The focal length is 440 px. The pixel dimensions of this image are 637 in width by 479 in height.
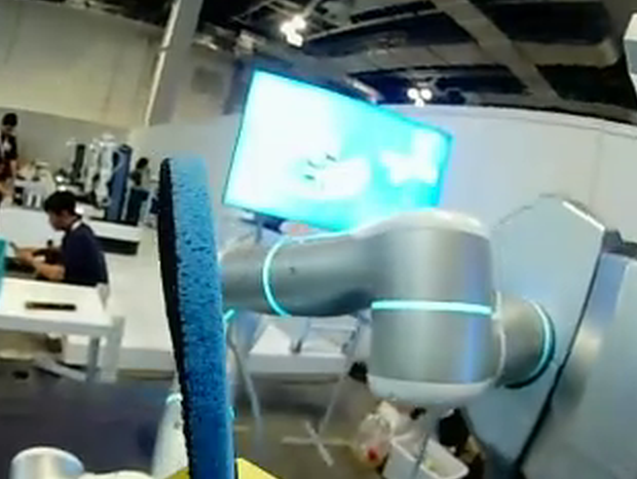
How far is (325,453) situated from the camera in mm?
2252

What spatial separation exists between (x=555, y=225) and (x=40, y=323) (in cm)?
143.7

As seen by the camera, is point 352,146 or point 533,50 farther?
point 533,50

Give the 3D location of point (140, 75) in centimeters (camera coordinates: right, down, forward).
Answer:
(-308.0, -312.2, 712.1)

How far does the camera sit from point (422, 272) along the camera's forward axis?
14.85 inches

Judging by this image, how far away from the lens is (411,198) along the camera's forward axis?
84.36 inches

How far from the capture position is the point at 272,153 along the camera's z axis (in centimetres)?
193.6

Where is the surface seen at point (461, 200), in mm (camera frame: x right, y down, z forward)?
(1124, -321, 3275)

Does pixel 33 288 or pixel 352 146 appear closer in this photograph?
pixel 33 288

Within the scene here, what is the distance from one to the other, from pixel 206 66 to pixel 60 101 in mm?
2687

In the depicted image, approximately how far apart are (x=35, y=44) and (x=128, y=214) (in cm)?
435.3

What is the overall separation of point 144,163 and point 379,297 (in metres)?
6.91

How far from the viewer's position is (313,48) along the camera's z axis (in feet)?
25.30

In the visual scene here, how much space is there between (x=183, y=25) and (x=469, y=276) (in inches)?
287.51

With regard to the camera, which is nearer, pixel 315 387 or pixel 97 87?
pixel 315 387

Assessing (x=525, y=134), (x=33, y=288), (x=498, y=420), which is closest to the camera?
(x=498, y=420)

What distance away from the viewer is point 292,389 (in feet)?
9.80

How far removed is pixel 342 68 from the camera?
26.026 ft

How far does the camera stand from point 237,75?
7447mm

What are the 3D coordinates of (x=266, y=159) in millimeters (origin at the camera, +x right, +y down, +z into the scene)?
(-227, -363, 1934)

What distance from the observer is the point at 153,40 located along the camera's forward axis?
7103 mm

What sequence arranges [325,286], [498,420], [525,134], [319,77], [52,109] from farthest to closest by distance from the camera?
1. [319,77]
2. [52,109]
3. [525,134]
4. [498,420]
5. [325,286]

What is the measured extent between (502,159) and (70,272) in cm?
304.4
